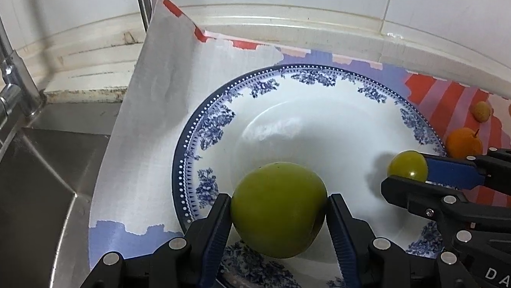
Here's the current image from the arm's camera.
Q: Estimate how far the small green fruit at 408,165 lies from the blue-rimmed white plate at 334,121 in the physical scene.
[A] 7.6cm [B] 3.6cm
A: A
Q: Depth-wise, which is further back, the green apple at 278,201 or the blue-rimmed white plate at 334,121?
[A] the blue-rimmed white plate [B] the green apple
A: A
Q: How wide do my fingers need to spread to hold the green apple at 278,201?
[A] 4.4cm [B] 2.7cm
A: A
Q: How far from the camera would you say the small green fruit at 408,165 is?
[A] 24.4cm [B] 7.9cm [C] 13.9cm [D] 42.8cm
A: C
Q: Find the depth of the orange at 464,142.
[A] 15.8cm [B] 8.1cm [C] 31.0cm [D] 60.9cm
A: A
